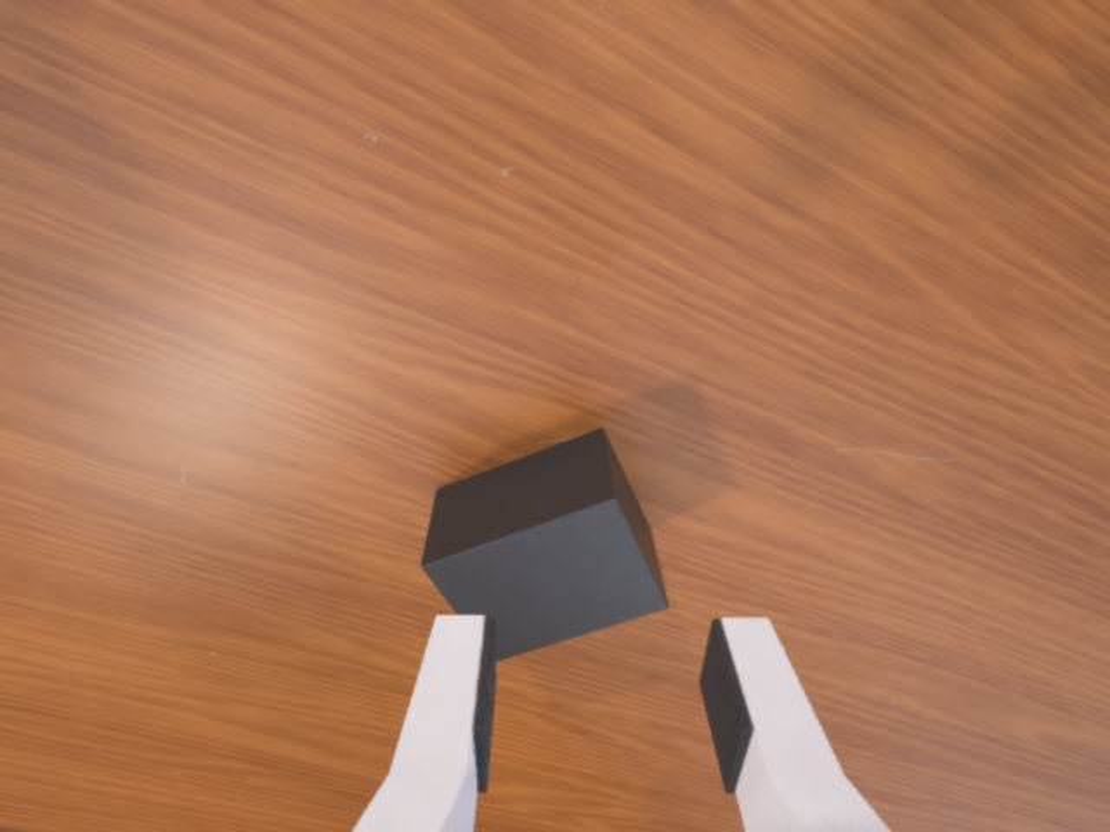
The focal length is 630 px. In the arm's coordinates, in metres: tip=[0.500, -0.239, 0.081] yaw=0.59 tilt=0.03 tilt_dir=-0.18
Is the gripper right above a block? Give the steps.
Block: pixel (545, 546)
Spot straight below the gripper: (571, 378)
Offset right in the picture: about -0.008 m
Offset up in the picture: about -0.033 m
Picture right, in the arm's axes = (cos(yaw), sin(yaw)) = (cos(0.59), sin(0.59)) = (0.831, 0.556)
Picture up, in the arm's axes = (-sin(yaw), cos(yaw)) = (-0.556, 0.831)
Move = offset right * picture right + offset up * picture up = -0.008 * (0.831, 0.556) + (-0.033) * (-0.556, 0.831) = (0.012, -0.032) m
Target = tip + move = (0.500, -0.239) + (0.012, -0.032) = (0.512, -0.271) m
Length of the move = sqrt(0.012^2 + (-0.032)^2) = 0.034 m
Lined up (within 0.02 m)? 0.034 >= 0.02, so no
